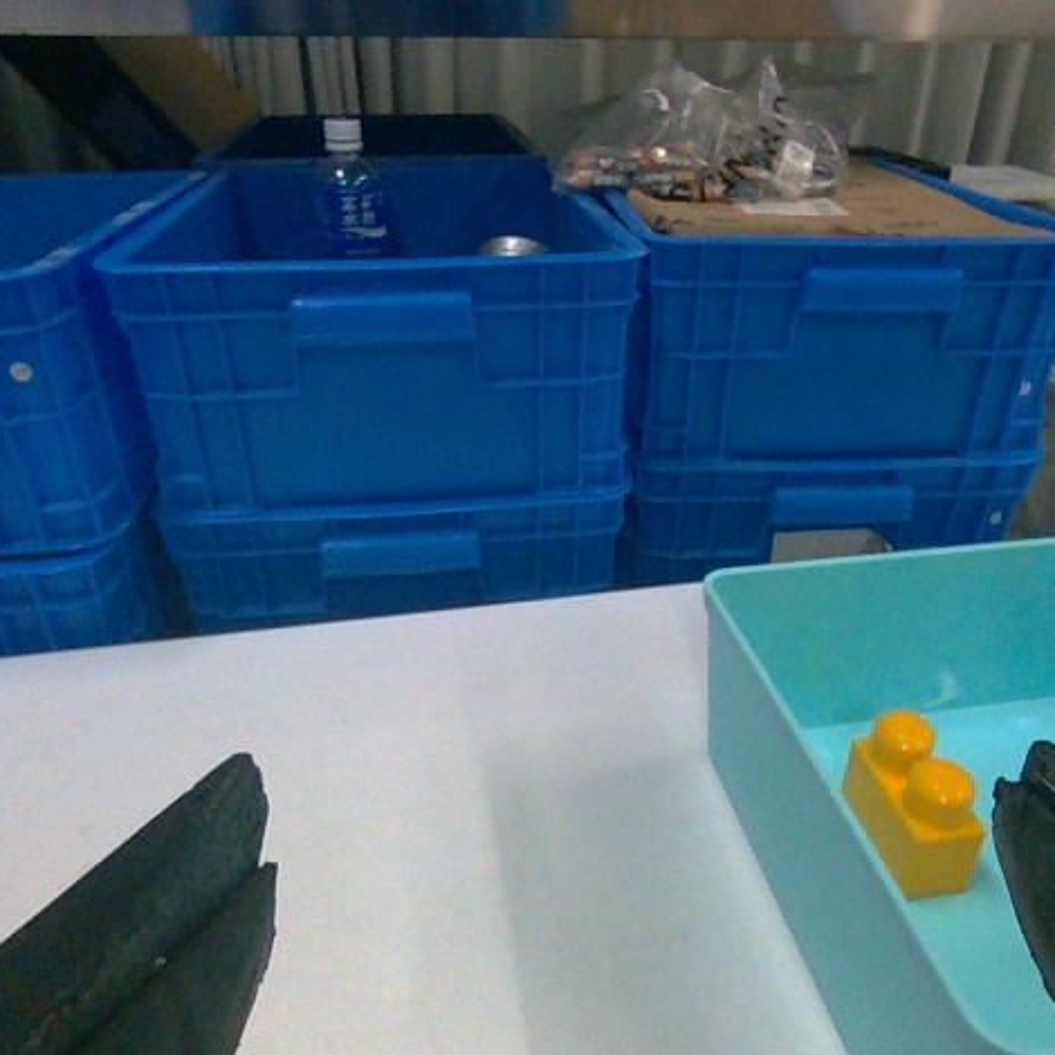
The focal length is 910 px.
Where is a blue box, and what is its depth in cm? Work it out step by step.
Pixel: (432, 371)
Endpoints: (133, 346), (626, 318)
Apparent size = √((626 − 133)² + (346 − 318)²) = 494 px
Actual size ≈ 29.0 cm
Distance from the camera = focal length × actual size / apparent size = 910 × 29.0 / 494 = 53.4 cm
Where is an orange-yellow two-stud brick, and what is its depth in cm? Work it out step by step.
Pixel: (910, 797)
Endpoints: (874, 730), (966, 884)
Apparent size = √((966 − 874)² + (884 − 730)²) = 179 px
Actual size ≈ 7.2 cm
Distance from the camera = focal length × actual size / apparent size = 910 × 7.2 / 179 = 36.6 cm
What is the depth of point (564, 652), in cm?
54.2
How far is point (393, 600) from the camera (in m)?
0.624
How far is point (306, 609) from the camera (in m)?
0.624
